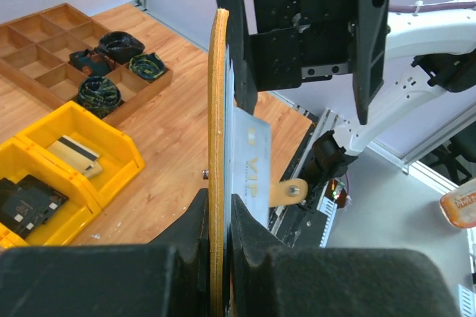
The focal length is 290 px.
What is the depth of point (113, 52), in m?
0.663
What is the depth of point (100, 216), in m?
0.509
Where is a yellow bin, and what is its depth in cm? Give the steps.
Location: (71, 121)
Edge pixels: (46, 115), (127, 182)
Apparent size = √((127 - 46)² + (182 - 115)²) = 105 px
True size ≈ 18.7 cm
Depth = focal length × true size / apparent size = 290 × 18.7 / 105 = 51.6 cm
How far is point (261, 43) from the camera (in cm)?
23.8
